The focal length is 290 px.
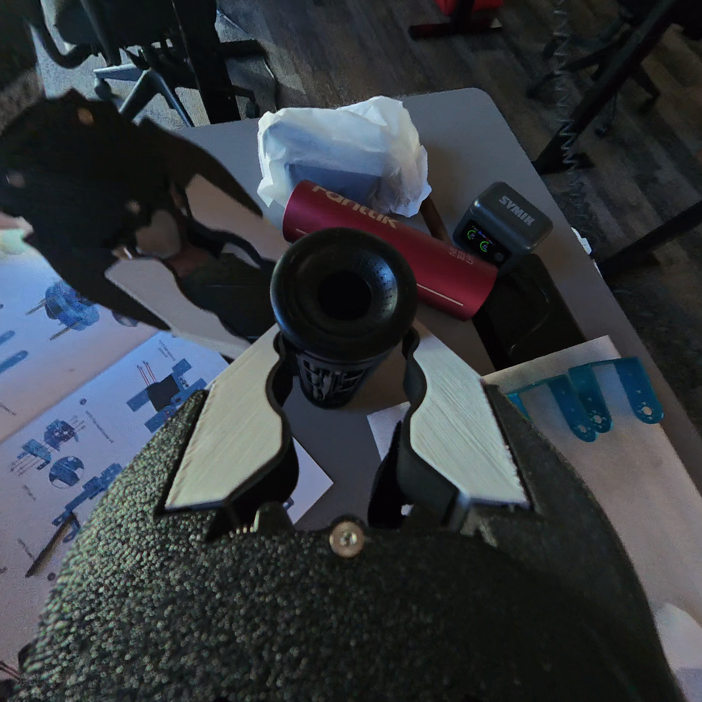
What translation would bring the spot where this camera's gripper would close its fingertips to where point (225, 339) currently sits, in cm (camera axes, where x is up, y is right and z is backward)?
(-0.9, -7.3, -2.1)

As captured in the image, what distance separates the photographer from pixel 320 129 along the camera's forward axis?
11.54 inches

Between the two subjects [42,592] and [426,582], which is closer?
[426,582]

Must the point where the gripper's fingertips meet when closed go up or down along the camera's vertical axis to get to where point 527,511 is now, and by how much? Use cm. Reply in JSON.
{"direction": "down", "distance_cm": 4.8}

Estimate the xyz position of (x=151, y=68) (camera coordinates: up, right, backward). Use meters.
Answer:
(1.043, -0.736, -1.089)

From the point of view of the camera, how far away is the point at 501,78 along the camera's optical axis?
161.2 centimetres

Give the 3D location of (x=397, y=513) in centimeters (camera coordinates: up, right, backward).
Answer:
(-13.9, 4.0, -25.2)

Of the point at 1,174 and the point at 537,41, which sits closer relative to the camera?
the point at 1,174

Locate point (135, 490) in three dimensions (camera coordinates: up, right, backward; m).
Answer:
(-0.030, -0.046, -0.063)

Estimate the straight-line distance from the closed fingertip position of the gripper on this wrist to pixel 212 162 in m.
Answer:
0.12

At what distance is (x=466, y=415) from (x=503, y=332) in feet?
0.88

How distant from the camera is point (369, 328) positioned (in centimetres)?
10.8

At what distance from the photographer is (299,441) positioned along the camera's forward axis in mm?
263

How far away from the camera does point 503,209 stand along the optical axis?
0.937 feet

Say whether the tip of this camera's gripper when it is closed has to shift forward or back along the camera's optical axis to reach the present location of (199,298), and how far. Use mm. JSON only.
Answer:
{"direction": "forward", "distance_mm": 51}

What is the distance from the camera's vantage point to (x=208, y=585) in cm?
4.6

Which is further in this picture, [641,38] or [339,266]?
[641,38]

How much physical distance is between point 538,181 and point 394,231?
25.9 cm

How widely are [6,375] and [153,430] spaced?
0.12 metres

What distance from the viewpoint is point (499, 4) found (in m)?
1.77

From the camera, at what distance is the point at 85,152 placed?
14.3 cm

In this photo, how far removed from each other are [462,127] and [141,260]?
1.432 ft

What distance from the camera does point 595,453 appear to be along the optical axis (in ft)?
0.92

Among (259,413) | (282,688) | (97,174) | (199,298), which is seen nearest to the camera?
(282,688)

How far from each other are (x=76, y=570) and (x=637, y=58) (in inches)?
67.89

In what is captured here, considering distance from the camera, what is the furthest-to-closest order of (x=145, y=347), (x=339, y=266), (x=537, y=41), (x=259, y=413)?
(x=537, y=41) → (x=145, y=347) → (x=339, y=266) → (x=259, y=413)

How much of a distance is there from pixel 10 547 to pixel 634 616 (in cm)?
36.1
